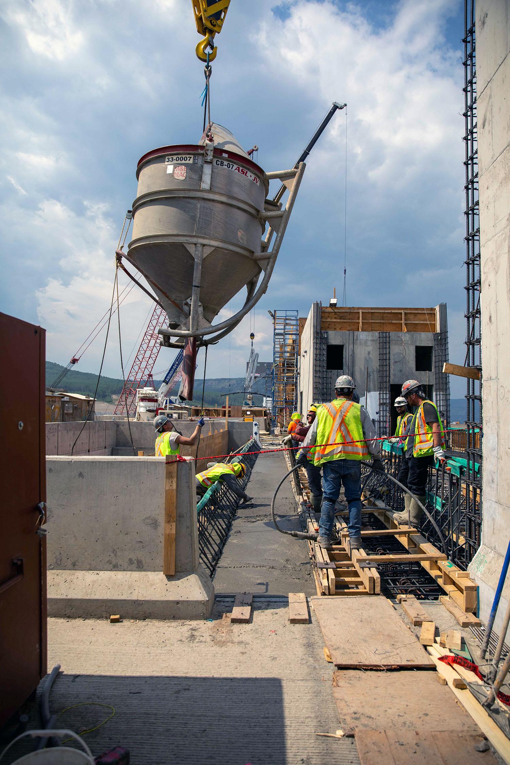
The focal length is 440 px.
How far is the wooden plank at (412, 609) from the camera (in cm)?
369.7
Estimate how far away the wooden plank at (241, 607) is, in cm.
381.6
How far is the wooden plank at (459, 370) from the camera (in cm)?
463.3
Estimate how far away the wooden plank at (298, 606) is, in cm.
379.9
